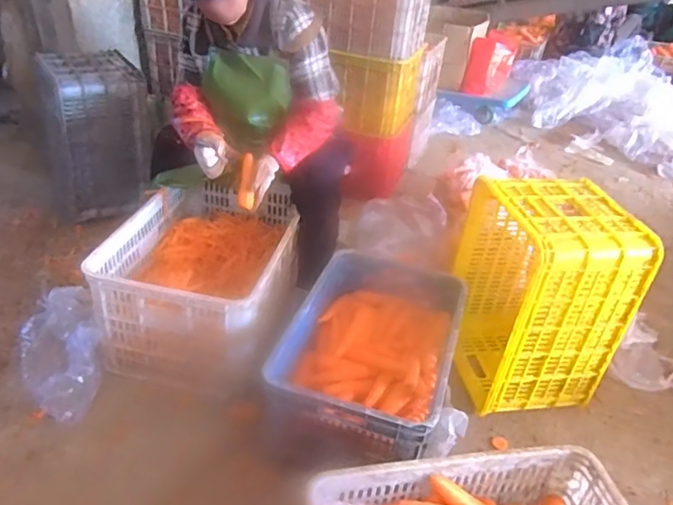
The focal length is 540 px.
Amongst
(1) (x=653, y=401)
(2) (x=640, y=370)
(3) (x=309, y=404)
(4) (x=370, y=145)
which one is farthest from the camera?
(4) (x=370, y=145)

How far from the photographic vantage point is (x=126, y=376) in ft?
4.404

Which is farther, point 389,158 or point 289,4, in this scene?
point 389,158

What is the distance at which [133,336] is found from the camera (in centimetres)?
132.0

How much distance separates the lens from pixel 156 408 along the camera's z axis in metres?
1.297

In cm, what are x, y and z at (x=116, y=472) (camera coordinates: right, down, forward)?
(-49.0, 48.9, 120.5)

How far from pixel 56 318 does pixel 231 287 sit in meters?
0.475

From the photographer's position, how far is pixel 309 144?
155.4cm

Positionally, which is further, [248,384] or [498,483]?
[248,384]

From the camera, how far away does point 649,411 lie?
142.7 centimetres

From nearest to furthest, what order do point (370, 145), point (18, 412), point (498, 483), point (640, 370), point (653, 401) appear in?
point (498, 483) → point (18, 412) → point (653, 401) → point (640, 370) → point (370, 145)

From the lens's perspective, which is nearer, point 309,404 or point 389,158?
point 309,404

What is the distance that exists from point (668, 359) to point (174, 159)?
1606 mm

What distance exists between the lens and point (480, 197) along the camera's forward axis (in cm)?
141.7

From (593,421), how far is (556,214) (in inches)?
21.93

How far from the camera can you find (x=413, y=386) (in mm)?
1253

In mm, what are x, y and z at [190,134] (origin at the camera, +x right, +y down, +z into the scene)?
(-416, -335, 1540)

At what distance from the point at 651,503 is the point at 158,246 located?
138.2 centimetres

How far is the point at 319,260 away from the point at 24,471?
2.787ft

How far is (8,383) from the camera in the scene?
1.286 meters

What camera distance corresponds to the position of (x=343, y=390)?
1.233 m

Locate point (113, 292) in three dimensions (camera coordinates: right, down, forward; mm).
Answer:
(-520, 94, 1264)

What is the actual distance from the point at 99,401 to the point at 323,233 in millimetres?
710
